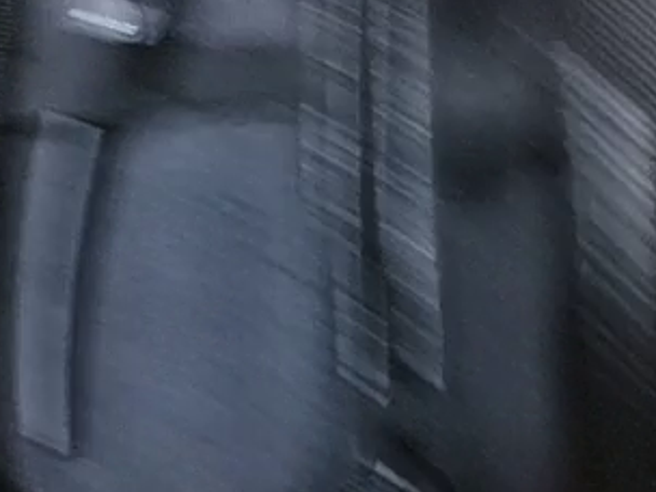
point (564, 242) z distance from camera: 183 millimeters.
camera depth of point (512, 294): 173 millimeters.
depth at point (469, 413): 168 millimeters.
point (337, 329) depth (from camera): 168 millimeters.
camera depth of point (134, 350): 162 millimeters.
